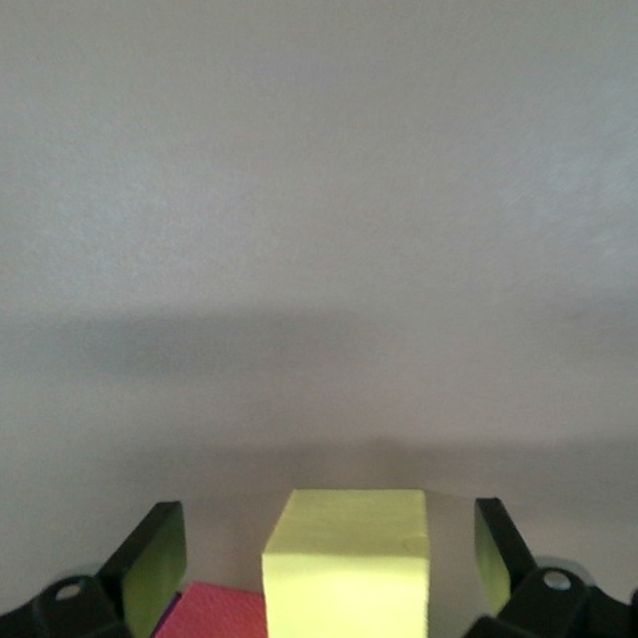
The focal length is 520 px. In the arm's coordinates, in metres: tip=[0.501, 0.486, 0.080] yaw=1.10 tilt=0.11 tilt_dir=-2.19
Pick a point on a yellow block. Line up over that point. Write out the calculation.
Yellow block: at (348, 561)
Going straight down, the gripper lands at: (359, 430)
Gap right in the image ≈ 0.003 m
Gap up in the image ≈ -0.026 m
Image right, in the arm's axes = (cos(yaw), sin(yaw)) = (cos(1.10), sin(1.10)) = (0.454, 0.891)
Image up, in the arm's axes = (-sin(yaw), cos(yaw)) = (-0.891, 0.454)
Move = gap right × image right + gap up × image up = 0.003 × (0.454, 0.891) + (-0.026) × (-0.891, 0.454) = (0.025, -0.009) m
Target = tip + move = (0.501, 0.486) + (0.025, -0.009) = (0.526, 0.477) m
Length of the move = √(0.025² + (-0.009)²) = 0.027 m
Lined up to begin with (within 0.02 m)? 0.027 ≥ 0.02, so no
